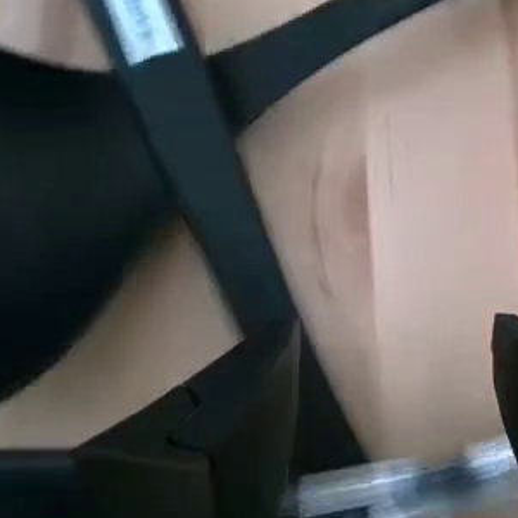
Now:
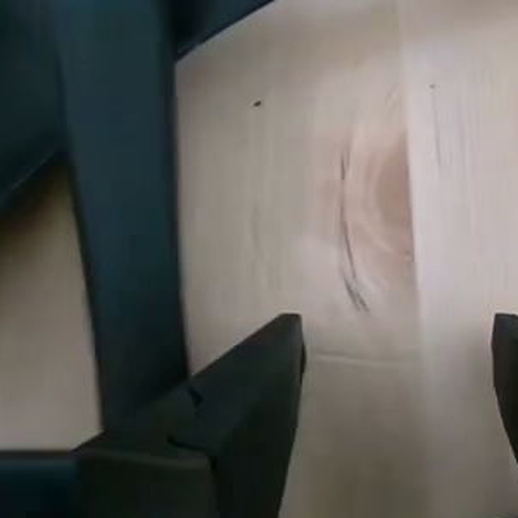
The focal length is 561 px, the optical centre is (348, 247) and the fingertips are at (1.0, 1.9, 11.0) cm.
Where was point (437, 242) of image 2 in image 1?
[389, 243]
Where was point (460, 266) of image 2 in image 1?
[408, 261]
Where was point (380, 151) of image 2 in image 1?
[344, 172]
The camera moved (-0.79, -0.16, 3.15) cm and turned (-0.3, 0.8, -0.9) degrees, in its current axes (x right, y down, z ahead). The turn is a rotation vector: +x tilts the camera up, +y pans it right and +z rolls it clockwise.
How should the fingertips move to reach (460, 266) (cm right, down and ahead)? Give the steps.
Match in image 1: (408, 261)
Lens distortion: small
Corrected for the turn = (408, 261) rotated by (0.3, -0.8, 0.9) degrees = (400, 259)
Shift in x = 400 − 460 = -60 px
Pixels from centre = 400 − 348 = 52 px
Depth = (focal length × move right − pixels from centre × move ahead) / shift = (561 × (-0.79) − 52 × 3.15) / (-60) = (-443.19 − 163.8) / (-60) = -606.99 / (-60) = 10.1 cm
Right of the camera = (x − centre x) × depth / focal length = (460 − 348) × 10.1 / 561 = 2.0 cm
Down from the camera = (y − centre y) × depth / focal length = (266 − 247) × 10.1 / 561 = 0.3 cm
Offset = (right, down, depth) − fingertips = (2.0, 0.3, 10.1) − (1.0, 1.9, 11.0) = (1.0, -1.6, -0.9) cm
Between the fingers? maybe
